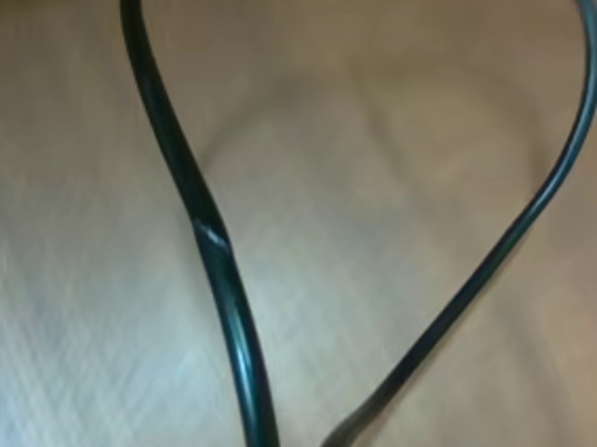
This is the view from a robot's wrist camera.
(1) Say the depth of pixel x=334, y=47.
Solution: 20.7 centimetres
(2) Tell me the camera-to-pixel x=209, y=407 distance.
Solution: 16.8 centimetres
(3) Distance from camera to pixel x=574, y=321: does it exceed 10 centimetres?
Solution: yes
